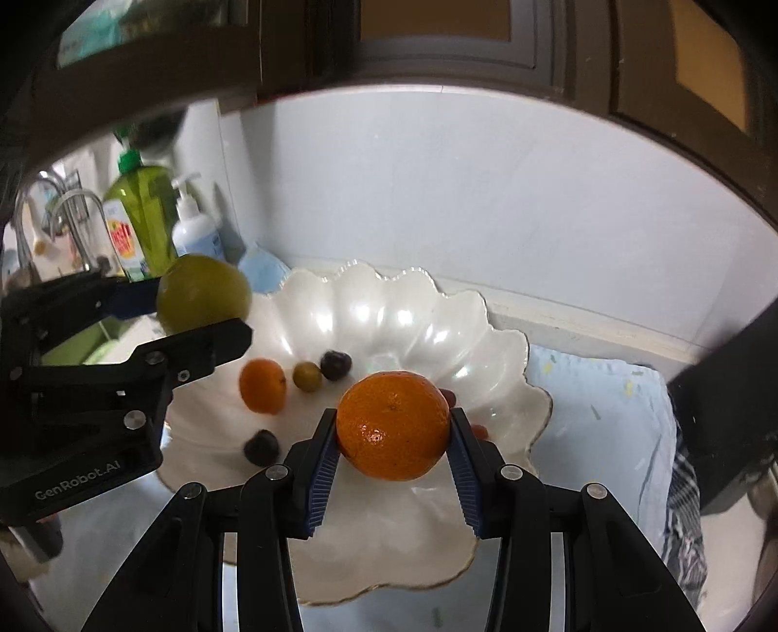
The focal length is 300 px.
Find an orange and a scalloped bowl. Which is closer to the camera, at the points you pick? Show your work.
Orange: pixel (393, 433), depth ≈ 9.7 cm
Scalloped bowl: pixel (506, 370), depth ≈ 21.6 cm
Depths: 9.7 < 21.6
Answer: orange
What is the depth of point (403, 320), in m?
0.287
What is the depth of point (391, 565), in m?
0.121
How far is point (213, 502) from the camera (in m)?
0.065
